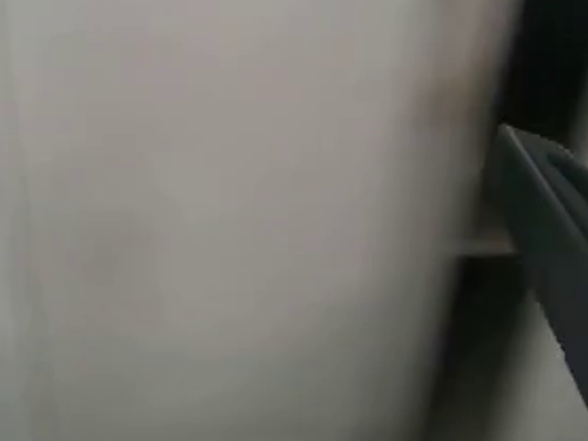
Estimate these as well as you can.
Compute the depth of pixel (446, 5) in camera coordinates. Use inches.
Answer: Approximately 26.1in.
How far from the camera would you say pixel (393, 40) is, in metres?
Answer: 0.669m from the camera.
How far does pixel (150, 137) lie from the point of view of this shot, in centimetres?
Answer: Looks like 66.5cm.
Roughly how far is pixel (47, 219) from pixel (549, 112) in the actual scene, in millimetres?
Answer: 510mm or so.
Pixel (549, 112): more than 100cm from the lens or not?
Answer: nope
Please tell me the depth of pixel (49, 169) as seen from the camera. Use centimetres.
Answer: 65.6cm or so.
